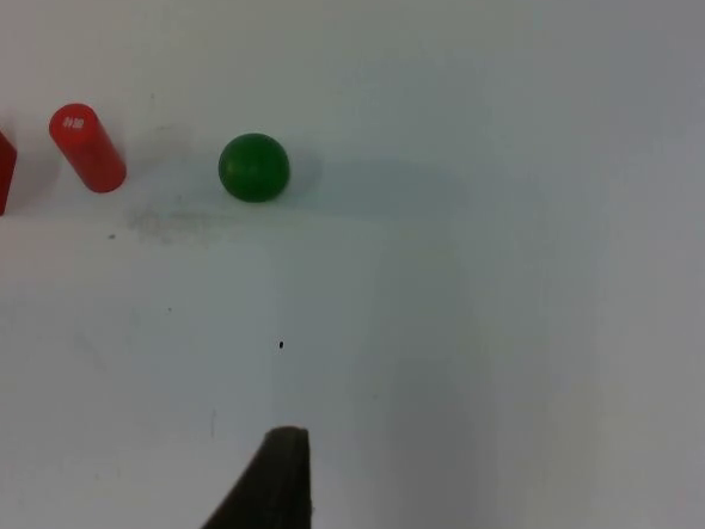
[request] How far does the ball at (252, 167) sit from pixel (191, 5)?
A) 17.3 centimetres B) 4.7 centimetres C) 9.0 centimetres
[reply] A
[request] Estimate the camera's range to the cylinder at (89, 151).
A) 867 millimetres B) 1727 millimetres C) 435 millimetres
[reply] C
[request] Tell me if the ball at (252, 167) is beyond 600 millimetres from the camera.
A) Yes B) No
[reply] B
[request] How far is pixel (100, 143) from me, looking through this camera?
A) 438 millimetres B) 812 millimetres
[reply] A
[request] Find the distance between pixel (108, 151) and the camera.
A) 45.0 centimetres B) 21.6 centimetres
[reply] A
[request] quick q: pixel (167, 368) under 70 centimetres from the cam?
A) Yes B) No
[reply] A
